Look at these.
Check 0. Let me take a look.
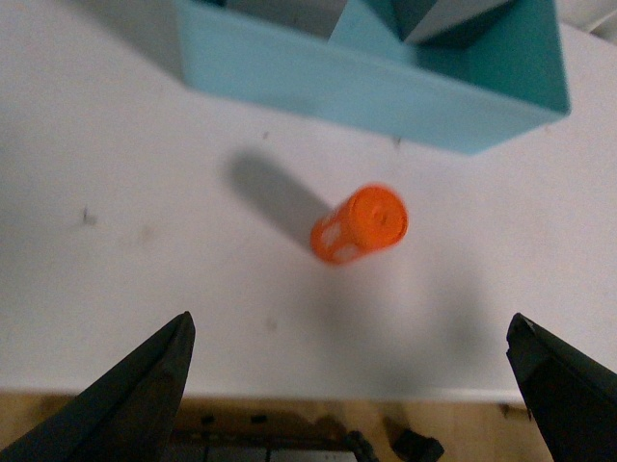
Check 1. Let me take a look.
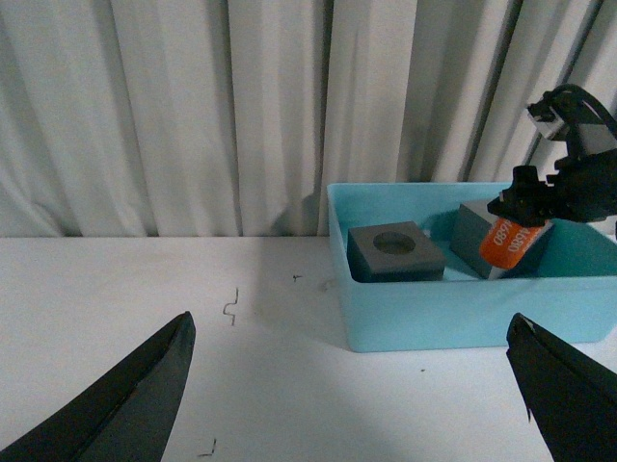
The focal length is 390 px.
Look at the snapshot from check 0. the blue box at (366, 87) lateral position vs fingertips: 4cm right.
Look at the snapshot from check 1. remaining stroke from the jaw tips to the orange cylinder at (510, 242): 24cm.
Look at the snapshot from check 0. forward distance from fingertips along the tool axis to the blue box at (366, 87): 23cm.
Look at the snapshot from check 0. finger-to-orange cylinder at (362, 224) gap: 15cm.
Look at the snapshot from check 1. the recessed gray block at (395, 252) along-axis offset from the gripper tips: 31cm.
